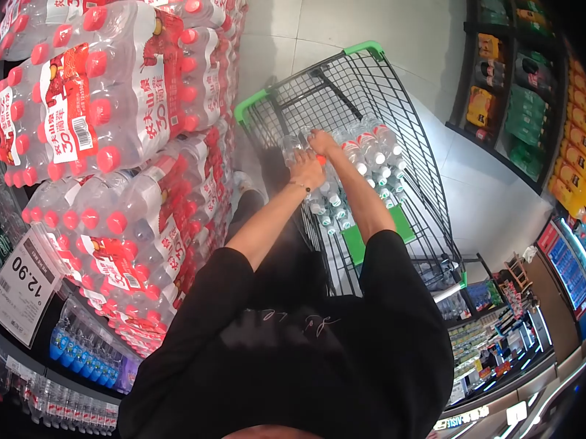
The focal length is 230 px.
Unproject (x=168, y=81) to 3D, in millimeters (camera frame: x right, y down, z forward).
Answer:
(-185, -214, 257)

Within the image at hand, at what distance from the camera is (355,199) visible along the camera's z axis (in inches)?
18.14

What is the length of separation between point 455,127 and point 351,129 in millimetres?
935

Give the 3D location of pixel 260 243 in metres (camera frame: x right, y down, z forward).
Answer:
(-0.055, 0.041, 0.386)

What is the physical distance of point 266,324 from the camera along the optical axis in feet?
0.903

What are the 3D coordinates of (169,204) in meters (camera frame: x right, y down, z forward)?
(-0.232, -0.030, 0.378)

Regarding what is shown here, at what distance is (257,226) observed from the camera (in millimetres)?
387

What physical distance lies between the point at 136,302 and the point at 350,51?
69.7 centimetres

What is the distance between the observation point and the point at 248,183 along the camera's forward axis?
1.216 meters

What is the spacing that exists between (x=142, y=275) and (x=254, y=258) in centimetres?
20.8

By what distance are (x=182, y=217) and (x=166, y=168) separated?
130 mm

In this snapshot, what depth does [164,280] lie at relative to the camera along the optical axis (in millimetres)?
394

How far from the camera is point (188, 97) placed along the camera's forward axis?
33.8 centimetres

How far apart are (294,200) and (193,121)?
263 millimetres

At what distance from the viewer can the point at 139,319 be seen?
0.389 metres

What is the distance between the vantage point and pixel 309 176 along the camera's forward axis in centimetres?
52.2

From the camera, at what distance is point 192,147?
472 millimetres
